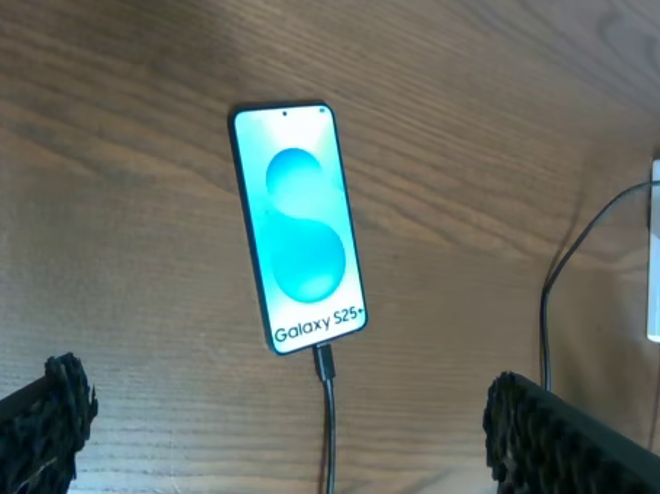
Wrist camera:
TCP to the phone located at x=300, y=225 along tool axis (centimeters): 21
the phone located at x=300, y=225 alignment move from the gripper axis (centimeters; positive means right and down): (1, 6)
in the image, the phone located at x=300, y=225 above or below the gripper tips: above
